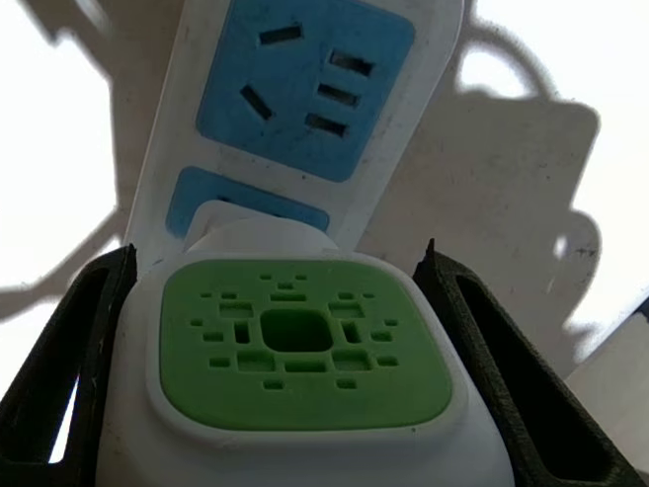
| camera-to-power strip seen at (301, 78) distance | 13.6 centimetres |
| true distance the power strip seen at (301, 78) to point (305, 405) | 8.2 centimetres |
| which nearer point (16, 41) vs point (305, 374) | Point (305, 374) |
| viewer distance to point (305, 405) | 7.3 centimetres |
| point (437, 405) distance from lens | 7.6 centimetres |
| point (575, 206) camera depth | 18.9 centimetres |
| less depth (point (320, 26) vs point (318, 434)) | Point (318, 434) |
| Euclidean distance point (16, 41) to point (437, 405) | 14.6 centimetres |
